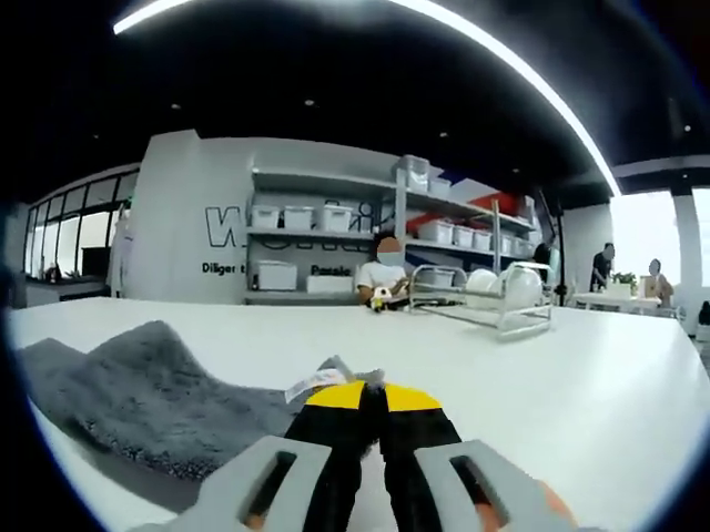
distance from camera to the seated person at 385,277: 183 cm
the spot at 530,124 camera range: 203 cm
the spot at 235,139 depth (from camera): 220 cm
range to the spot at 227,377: 25 cm
